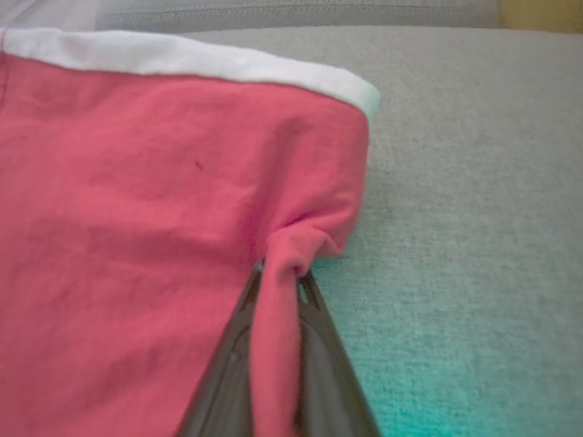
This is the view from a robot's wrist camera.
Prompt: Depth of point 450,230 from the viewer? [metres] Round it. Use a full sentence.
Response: Point 450,230 sits 0.12 m from the camera.

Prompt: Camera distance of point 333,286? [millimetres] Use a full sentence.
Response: From the viewpoint of this photo, point 333,286 is 107 mm away.

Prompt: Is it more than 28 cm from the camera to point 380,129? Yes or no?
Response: No.

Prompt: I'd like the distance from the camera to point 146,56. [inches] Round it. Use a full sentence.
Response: Point 146,56 lies at roughly 5 in from the camera.

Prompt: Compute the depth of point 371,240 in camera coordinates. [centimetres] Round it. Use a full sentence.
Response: Point 371,240 sits 12 cm from the camera.

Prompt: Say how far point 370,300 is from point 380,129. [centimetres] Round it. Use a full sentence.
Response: Taking depth into account, point 370,300 and point 380,129 are 9 cm apart.

